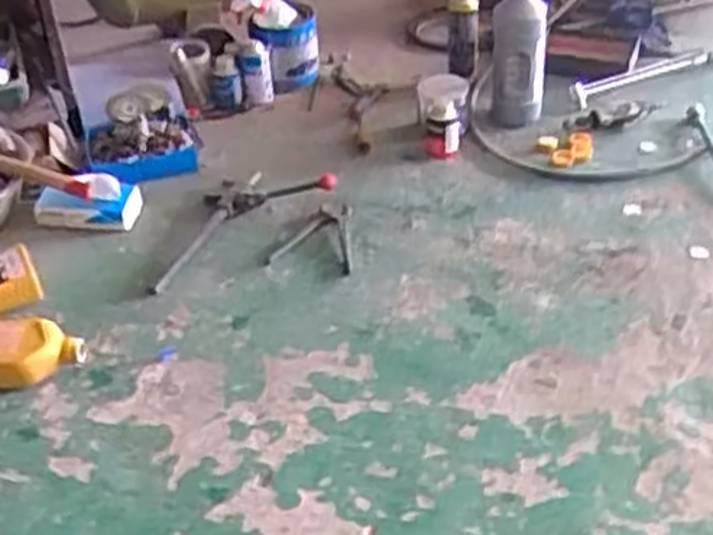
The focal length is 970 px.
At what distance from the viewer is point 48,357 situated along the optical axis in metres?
1.516

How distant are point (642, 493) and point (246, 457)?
0.543m

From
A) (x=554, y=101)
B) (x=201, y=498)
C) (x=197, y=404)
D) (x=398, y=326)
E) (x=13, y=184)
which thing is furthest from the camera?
(x=554, y=101)

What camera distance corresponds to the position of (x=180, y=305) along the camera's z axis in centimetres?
164.1

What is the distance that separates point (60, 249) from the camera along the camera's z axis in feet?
5.882

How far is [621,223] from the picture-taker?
5.722 ft

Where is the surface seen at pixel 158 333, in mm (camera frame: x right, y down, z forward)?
(-326, 108, 1606)

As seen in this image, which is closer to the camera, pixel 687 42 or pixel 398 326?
pixel 398 326

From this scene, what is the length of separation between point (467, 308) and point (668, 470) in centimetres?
41.4

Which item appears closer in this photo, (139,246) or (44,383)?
(44,383)

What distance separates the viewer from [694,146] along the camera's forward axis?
1974mm

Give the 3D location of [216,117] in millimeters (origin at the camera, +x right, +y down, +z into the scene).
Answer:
(-322, -344, 2240)

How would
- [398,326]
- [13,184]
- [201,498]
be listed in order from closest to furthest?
[201,498], [398,326], [13,184]

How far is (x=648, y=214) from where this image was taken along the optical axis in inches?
70.03

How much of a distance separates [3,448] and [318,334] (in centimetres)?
50.2

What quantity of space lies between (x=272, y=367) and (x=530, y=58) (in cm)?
87.2

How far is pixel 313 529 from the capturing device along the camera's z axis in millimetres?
1266

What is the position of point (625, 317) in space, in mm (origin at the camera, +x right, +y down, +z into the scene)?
(435, 81, 1576)

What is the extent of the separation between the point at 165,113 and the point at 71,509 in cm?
96.7

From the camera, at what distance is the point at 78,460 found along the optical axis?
138.6cm

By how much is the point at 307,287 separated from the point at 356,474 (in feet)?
1.419

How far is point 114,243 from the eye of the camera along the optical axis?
71.27 inches

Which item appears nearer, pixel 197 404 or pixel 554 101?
pixel 197 404
